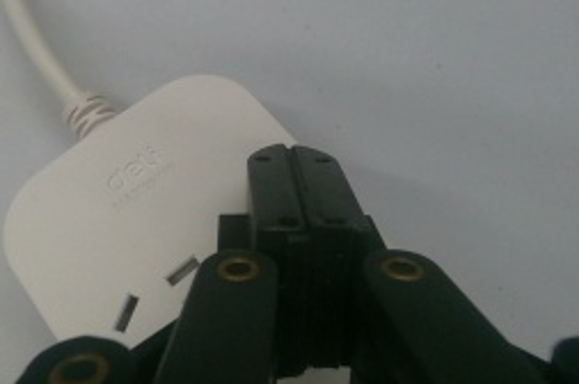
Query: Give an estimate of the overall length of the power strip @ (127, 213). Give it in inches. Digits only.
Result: 2.7
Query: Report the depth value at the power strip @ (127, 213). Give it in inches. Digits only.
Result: 4.5
